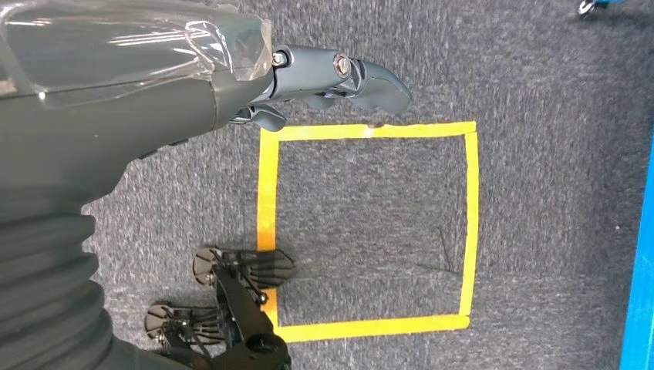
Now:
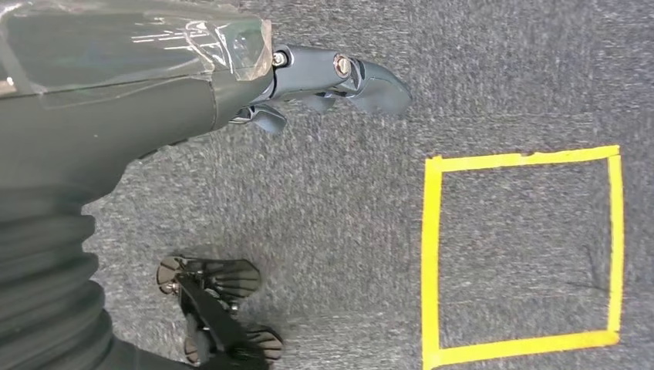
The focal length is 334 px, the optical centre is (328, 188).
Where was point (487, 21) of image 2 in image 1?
out of view
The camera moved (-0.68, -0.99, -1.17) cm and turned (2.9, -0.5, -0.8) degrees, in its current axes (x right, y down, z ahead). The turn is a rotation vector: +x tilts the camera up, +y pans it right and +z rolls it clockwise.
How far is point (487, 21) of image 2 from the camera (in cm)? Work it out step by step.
Same point in image 1: out of view, so can't triangulate
Depth by eye ~ 58.6 cm
